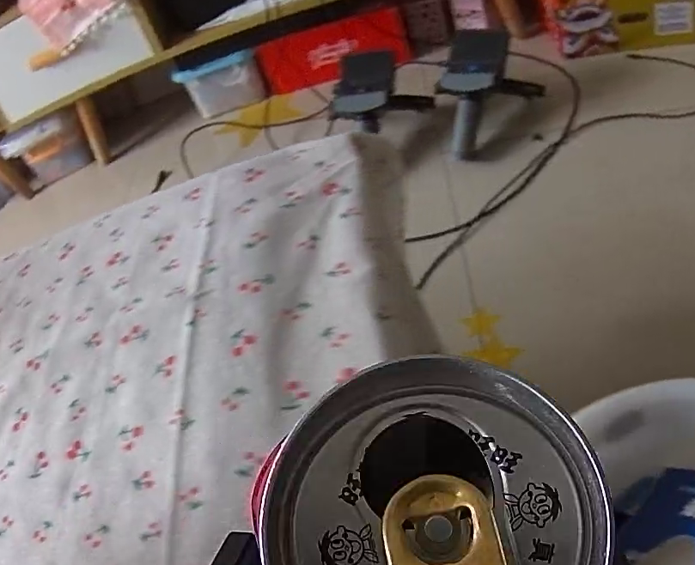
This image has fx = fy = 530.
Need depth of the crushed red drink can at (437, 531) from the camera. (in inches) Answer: 3.4 inches
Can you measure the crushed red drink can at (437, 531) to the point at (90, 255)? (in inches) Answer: 16.1 inches
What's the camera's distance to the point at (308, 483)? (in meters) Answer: 0.088 meters
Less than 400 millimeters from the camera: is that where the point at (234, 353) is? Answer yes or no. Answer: Yes
